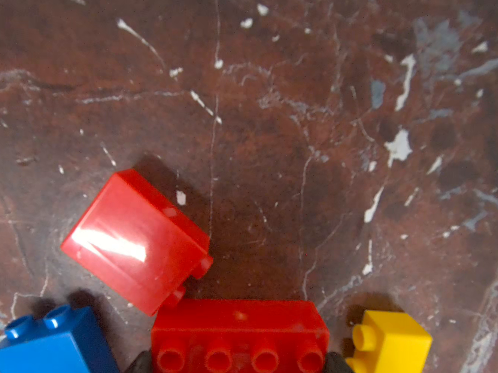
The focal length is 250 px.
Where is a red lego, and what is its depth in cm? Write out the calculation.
Pixel: (133, 239)
Endpoints: (90, 204), (186, 277)
Apparent size = sqrt((186 - 90)^2 + (277 - 204)^2) = 121 px
Physical size: about 3.8 cm
Distance from the camera = focal length * physical size / apparent size = 250 * 3.8 / 121 = 7.9 cm
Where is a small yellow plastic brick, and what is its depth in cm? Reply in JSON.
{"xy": [392, 344], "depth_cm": 9.8}
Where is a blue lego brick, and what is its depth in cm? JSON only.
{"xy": [55, 364], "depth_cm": 9.5}
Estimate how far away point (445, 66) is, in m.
0.088
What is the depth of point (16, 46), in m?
0.082
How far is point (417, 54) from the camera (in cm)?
8.6
